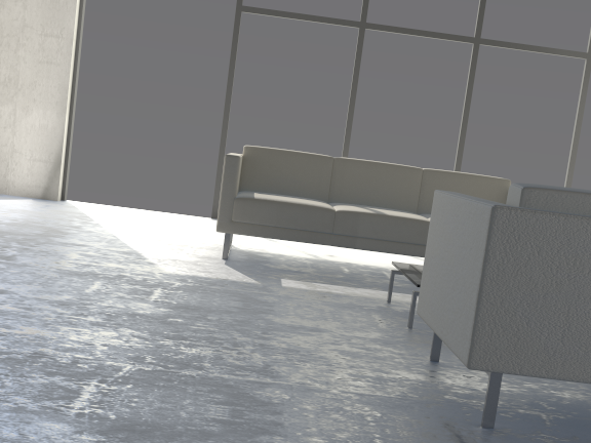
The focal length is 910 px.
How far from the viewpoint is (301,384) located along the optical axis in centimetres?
262

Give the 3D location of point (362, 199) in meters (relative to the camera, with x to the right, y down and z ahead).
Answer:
(0.42, -0.14, 5.74)

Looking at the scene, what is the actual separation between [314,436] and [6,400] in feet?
2.40

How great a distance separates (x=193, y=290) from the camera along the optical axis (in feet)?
13.1

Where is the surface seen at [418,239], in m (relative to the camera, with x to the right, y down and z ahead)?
(0.70, 0.10, 5.17)

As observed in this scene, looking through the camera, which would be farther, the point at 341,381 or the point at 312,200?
the point at 312,200

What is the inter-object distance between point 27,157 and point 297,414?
5638 millimetres

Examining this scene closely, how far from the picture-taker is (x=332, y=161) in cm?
573

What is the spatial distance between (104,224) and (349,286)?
218 cm

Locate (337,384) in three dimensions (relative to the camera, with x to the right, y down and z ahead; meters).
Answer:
(0.12, 0.48, 2.68)

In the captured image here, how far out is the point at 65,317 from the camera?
3.11 metres

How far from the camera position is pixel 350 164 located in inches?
225

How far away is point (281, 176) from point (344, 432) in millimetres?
3595

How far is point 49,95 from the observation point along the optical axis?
7.38 meters

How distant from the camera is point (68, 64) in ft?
24.2

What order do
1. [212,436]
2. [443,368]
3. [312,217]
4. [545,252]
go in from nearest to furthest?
[212,436]
[545,252]
[443,368]
[312,217]

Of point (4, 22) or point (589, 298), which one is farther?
point (4, 22)

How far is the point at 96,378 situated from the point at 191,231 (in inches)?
161

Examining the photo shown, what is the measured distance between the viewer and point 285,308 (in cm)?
384

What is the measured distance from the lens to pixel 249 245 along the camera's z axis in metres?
6.03

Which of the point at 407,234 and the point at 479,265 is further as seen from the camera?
the point at 407,234

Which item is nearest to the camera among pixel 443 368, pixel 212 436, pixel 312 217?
pixel 212 436

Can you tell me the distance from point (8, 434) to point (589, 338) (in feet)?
4.82
